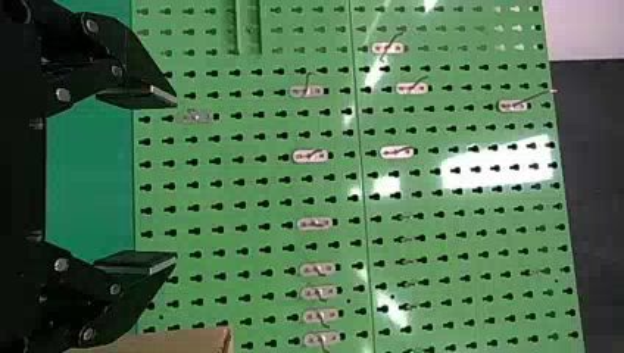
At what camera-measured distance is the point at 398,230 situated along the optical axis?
78.3 cm

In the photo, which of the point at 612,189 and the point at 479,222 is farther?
the point at 612,189

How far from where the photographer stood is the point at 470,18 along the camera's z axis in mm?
854

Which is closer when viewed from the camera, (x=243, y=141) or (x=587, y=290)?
(x=243, y=141)

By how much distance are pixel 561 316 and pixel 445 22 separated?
32.20 inches

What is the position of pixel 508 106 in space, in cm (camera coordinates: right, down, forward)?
(52.7, -19.2, 84.1)

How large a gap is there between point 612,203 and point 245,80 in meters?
2.182

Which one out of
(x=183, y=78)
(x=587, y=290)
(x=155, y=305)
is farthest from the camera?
(x=587, y=290)

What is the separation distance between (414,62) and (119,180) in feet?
2.589

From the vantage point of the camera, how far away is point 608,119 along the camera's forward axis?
71.98 inches

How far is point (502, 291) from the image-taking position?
0.792 m

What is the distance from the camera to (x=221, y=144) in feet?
2.514

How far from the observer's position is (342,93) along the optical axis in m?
0.819

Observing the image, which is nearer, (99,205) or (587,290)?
(99,205)

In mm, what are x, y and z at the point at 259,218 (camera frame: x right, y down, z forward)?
(-122, 95, 758)

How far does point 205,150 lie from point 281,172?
0.191 meters

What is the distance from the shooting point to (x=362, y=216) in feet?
2.553

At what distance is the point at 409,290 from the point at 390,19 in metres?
0.697

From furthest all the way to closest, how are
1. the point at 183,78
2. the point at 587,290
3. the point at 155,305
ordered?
1. the point at 587,290
2. the point at 183,78
3. the point at 155,305

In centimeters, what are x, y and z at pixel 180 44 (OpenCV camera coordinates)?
(-32.5, -33.3, 78.4)

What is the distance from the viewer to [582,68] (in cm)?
180.4

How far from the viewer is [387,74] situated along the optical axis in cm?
82.1

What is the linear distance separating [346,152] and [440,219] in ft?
0.953
